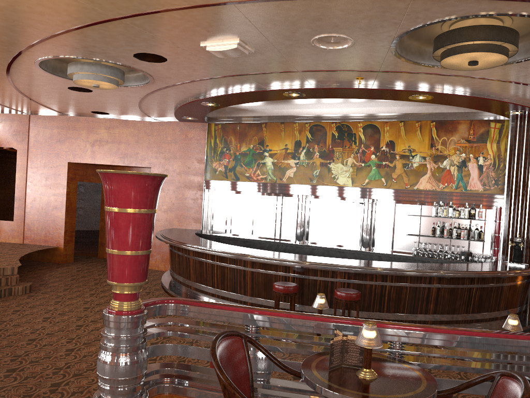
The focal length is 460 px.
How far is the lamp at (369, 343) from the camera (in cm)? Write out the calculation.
Opposite edges: (368, 321), (368, 380)
Real size ≈ 27.8 cm
Apparent size = 380 − 321 = 59 px
Distance from the camera = focal length × real size / apparent size = 460 × 27.8 / 59 = 216.7 cm
